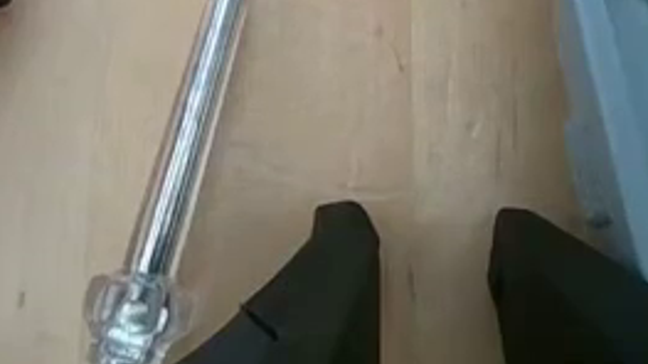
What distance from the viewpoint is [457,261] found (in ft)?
0.36

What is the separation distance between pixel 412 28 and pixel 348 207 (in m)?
0.03

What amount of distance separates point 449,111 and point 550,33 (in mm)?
20

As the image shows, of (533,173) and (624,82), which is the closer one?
(624,82)

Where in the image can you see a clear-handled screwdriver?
(183, 131)

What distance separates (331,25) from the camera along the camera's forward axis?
11.3cm

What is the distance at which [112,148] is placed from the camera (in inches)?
4.31

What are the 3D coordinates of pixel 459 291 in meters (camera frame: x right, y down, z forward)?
(0.019, 0.015, 0.109)

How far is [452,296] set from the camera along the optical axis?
0.359 feet

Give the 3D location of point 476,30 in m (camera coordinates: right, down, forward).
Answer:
(0.022, -0.022, 0.114)

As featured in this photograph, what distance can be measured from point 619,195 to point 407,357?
0.04 m

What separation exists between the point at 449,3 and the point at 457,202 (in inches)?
1.14

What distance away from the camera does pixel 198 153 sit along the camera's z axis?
10.9 centimetres

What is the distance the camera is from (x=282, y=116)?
0.11m

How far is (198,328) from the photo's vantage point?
107 millimetres

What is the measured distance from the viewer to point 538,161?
0.11 m
